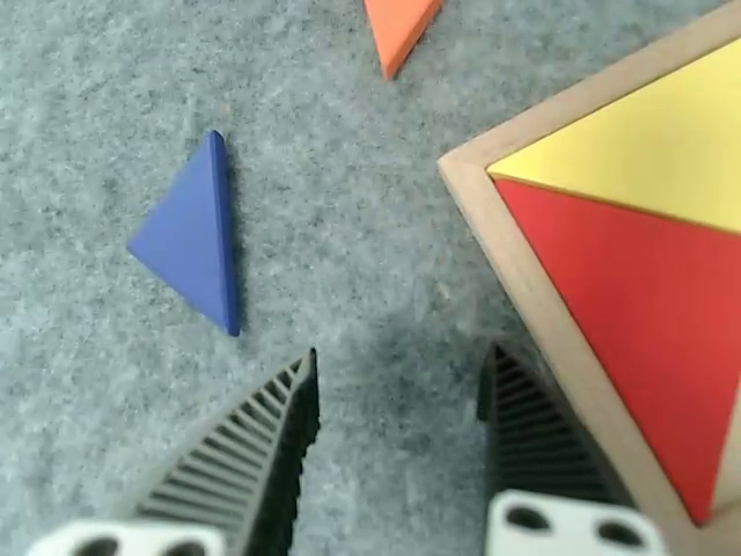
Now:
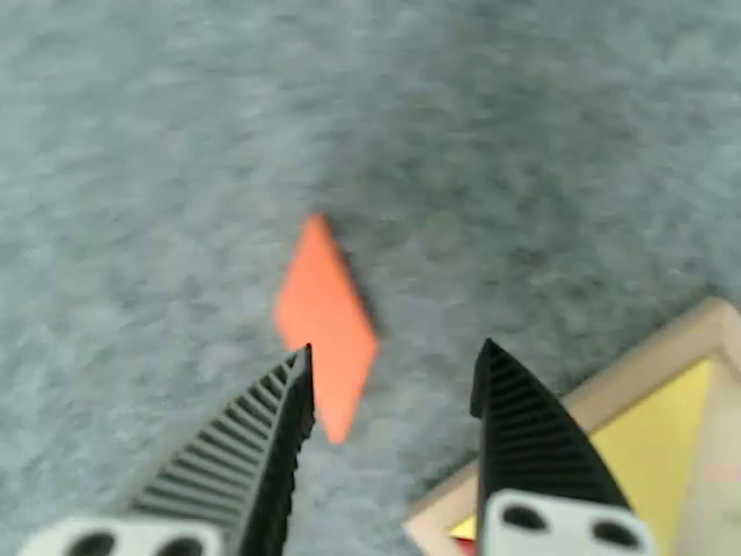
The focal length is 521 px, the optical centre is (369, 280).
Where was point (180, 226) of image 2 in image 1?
out of view
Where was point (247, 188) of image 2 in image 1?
out of view
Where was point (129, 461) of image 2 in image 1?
[168, 99]
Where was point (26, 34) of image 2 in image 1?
out of view
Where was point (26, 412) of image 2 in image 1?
[95, 49]
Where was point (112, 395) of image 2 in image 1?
[177, 38]
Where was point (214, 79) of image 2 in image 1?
out of view
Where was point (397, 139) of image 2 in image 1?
out of view
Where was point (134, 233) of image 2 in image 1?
out of view
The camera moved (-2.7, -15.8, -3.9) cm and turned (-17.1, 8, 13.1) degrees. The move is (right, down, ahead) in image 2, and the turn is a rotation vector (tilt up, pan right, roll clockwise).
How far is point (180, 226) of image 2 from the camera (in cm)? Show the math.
Same point in image 1: out of view, so can't triangulate
Estimated depth ≈ 17.8 cm
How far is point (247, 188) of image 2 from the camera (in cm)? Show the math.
Same point in image 1: out of view, so can't triangulate
Estimated depth ≈ 17.6 cm
